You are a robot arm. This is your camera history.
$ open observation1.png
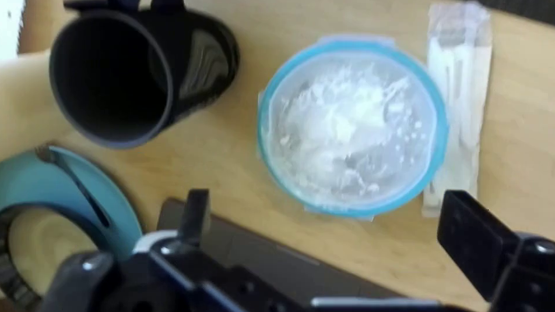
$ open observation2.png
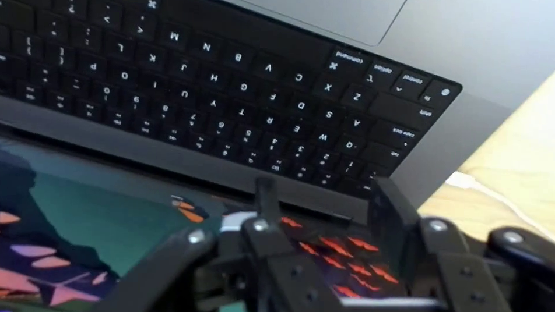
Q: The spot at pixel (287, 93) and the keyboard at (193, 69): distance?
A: 5.8 cm
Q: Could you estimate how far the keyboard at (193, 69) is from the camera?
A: 25.1 cm
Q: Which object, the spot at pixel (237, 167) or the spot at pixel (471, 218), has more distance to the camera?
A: the spot at pixel (471, 218)
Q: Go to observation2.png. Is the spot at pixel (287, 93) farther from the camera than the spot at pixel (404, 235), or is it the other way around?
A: the spot at pixel (287, 93)
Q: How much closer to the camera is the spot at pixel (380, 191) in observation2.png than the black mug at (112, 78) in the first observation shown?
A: 21.2 cm
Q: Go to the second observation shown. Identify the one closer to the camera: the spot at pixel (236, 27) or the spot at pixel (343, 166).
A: the spot at pixel (236, 27)
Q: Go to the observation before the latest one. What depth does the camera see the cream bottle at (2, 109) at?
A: 33.6 cm
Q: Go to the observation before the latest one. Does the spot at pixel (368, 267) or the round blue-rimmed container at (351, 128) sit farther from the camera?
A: the spot at pixel (368, 267)
